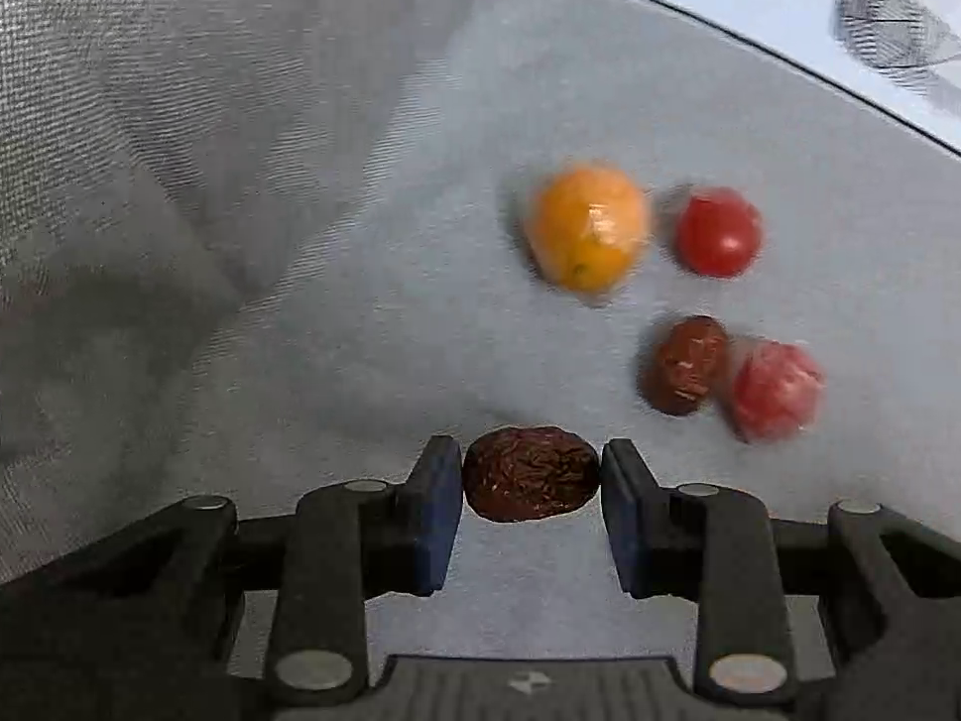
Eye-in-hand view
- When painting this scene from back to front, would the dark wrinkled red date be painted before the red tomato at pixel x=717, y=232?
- no
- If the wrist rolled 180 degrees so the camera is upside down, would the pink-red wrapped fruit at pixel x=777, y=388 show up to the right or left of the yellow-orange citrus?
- left
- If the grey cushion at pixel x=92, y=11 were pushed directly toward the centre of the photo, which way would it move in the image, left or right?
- right
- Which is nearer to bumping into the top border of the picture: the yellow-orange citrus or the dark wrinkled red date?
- the yellow-orange citrus
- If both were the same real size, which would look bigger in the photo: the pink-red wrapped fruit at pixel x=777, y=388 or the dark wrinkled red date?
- the dark wrinkled red date
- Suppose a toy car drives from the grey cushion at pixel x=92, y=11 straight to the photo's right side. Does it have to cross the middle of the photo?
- yes
